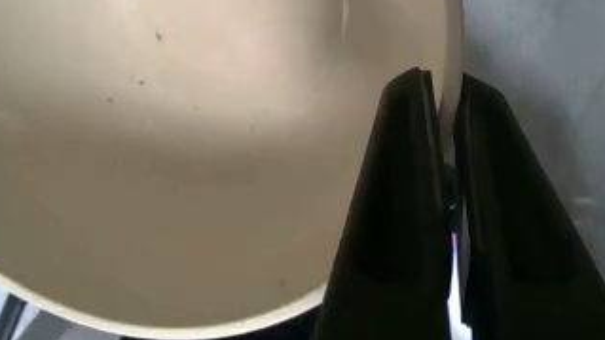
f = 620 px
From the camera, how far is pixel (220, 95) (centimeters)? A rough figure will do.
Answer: 19
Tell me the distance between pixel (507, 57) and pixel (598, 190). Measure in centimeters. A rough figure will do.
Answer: 16
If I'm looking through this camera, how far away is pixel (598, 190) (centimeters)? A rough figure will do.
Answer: 61
